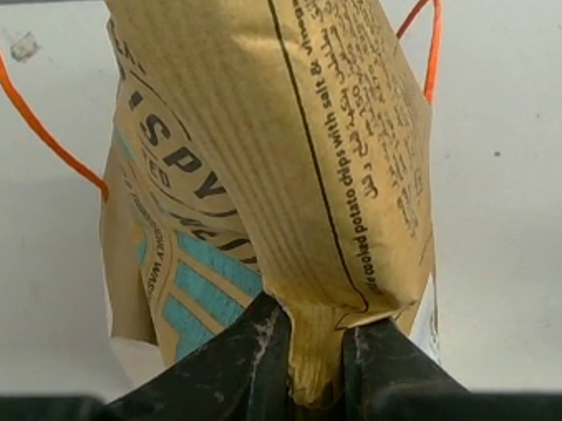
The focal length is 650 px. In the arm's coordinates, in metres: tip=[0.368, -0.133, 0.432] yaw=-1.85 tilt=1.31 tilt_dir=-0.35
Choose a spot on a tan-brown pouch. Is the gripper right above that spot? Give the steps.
Tan-brown pouch: at (271, 96)
Spot straight below the gripper: (325, 291)
Error right in the picture ≈ -0.021 m
Error up in the picture ≈ 0.013 m
Picture right, in the arm's axes = (cos(yaw), sin(yaw)) = (cos(-1.85), sin(-1.85)) = (-0.276, -0.961)
Picture up, in the arm's axes = (-sin(yaw), cos(yaw)) = (0.961, -0.276)
Move = error right × picture right + error up × picture up = -0.021 × (-0.276, -0.961) + 0.013 × (0.961, -0.276) = (0.018, 0.017) m
New position = tip + move = (0.368, -0.133) + (0.018, 0.017) = (0.386, -0.116) m
Distance to move = √(0.018² + 0.017²) = 0.025 m
Lined up (within 0.02 m)? 0.025 ≥ 0.02, so no
